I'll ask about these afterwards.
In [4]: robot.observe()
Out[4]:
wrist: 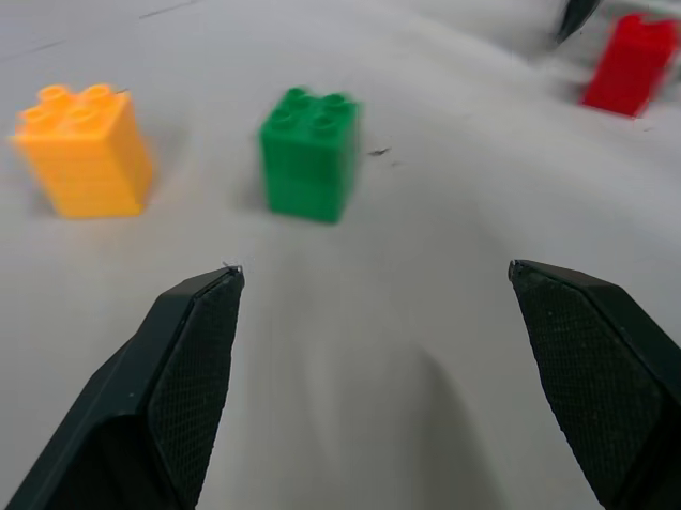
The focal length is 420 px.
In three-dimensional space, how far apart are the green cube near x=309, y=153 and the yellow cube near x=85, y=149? Roughly 7.7 cm
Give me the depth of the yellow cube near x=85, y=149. Roughly 14.4 cm
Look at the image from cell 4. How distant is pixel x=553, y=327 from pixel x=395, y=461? Roughly 5.5 cm
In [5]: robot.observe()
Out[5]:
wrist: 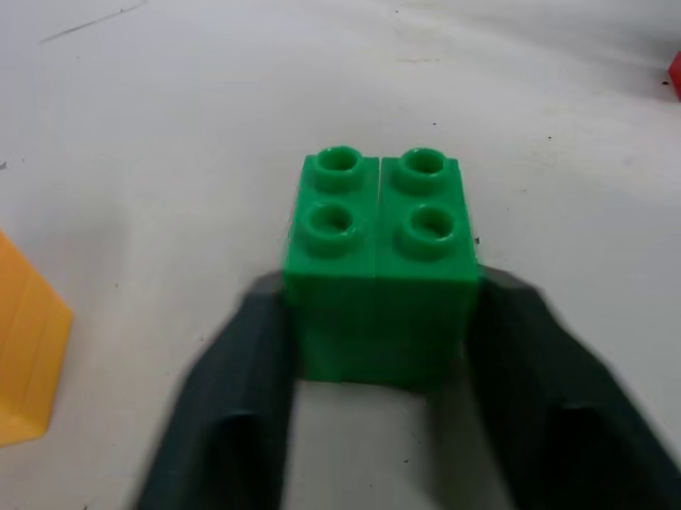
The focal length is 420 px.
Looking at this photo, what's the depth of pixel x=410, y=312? Roughly 7.7 cm
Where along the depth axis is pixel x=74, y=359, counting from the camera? Roughly 9.3 cm
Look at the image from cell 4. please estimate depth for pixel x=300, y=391 Roughly 12.1 cm
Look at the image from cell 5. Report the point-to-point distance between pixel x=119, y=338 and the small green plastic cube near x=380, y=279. Roughly 6.5 cm
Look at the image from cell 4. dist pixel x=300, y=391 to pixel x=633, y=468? Roughly 8.2 cm
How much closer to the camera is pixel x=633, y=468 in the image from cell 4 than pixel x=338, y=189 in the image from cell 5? 2.4 cm
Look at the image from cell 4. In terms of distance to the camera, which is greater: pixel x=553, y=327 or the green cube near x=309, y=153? The green cube near x=309, y=153
